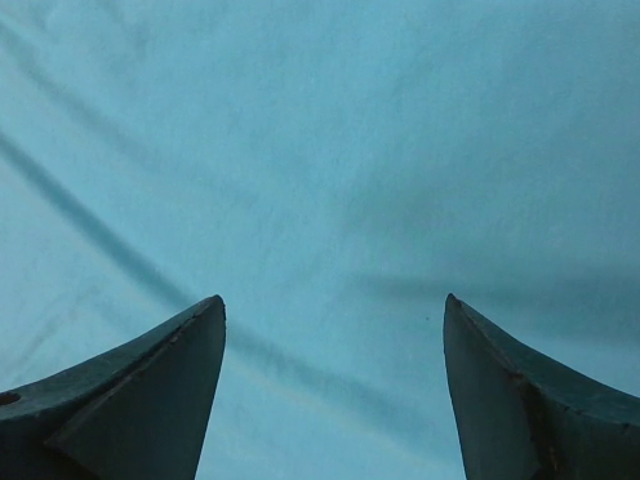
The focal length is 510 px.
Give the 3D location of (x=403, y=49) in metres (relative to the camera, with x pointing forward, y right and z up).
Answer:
(0.186, 0.031, 0.070)

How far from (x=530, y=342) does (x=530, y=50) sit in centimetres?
10.8

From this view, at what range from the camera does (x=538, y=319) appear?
7.41 inches

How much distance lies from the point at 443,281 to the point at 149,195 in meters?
0.136

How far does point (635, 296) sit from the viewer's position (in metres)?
0.176

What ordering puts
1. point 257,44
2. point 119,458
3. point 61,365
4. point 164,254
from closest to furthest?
point 119,458
point 257,44
point 164,254
point 61,365

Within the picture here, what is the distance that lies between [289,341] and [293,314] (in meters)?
0.013

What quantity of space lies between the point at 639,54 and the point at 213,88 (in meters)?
0.159

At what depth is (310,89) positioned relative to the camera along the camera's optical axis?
0.658 ft

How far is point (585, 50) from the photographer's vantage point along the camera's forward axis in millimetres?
167

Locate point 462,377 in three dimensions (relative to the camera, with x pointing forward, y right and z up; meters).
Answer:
(0.118, 0.034, -0.033)

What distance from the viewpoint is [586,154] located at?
6.79 inches

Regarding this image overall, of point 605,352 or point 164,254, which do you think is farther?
point 164,254

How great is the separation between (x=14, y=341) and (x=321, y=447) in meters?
0.176

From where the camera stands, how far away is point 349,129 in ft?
0.651

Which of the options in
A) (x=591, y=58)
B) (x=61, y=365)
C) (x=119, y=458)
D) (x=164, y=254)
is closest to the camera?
(x=119, y=458)

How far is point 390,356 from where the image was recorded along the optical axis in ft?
0.692

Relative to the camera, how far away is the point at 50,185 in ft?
0.821

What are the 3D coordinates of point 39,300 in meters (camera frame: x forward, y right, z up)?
(0.267, -0.144, -0.031)

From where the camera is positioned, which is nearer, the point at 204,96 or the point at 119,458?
the point at 119,458

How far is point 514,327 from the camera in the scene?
192 mm

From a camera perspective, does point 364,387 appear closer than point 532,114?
No

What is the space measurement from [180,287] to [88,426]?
0.165 meters
